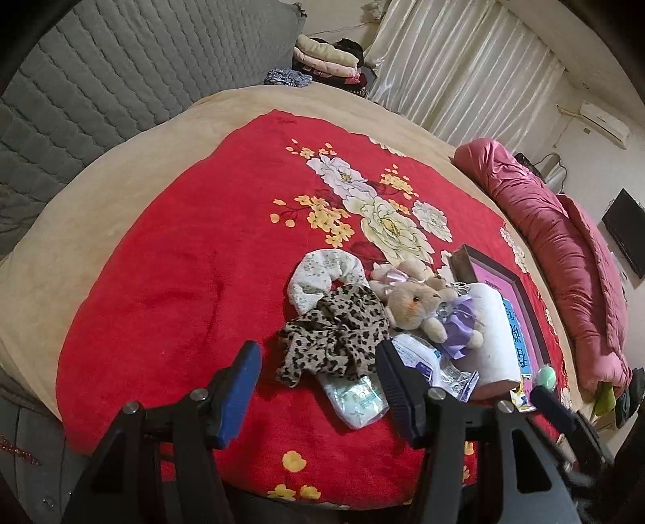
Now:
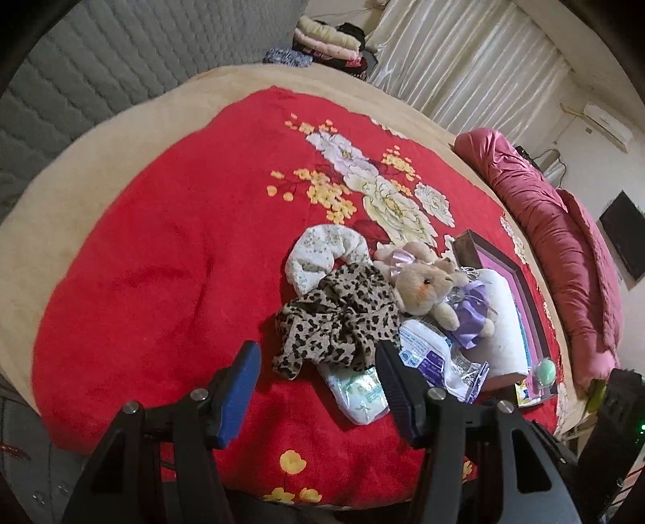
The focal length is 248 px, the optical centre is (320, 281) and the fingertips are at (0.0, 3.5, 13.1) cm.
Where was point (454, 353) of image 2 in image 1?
[444, 364]
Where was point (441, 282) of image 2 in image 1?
[429, 299]
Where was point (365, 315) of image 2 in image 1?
[357, 331]
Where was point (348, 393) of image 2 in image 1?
[343, 400]
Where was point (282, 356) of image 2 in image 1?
[283, 367]
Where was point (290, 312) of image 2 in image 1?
[290, 329]
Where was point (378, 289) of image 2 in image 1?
[370, 307]
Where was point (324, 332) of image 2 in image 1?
[320, 346]
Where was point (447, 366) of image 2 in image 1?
[436, 376]
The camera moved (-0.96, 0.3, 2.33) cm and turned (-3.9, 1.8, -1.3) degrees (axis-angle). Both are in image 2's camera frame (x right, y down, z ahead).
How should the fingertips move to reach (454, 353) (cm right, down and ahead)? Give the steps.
In image 1: (444, 364)
Lens distortion: too large to triangulate
Depth: about 18.9 cm
Right of the camera: about 11.9 cm
Down from the camera: about 6.4 cm
From the fingertips = (right, down, depth) - fingertips = (11.9, 6.4, 18.9) - (0.0, 3.5, 13.1) = (11.9, 2.9, 5.8) cm
Would the fingertips close on that exact spot? no
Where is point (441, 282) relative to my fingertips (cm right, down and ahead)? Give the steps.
In image 1: (429, 299)
Lens distortion: too large to triangulate
Depth: about 19.3 cm
Right of the camera: about 10.3 cm
Down from the camera: about 0.1 cm
From the fingertips = (right, down, depth) - fingertips = (10.3, 0.1, 19.3) - (0.0, 3.5, 13.1) = (10.3, -3.4, 6.2) cm
Would the fingertips close on that exact spot? no
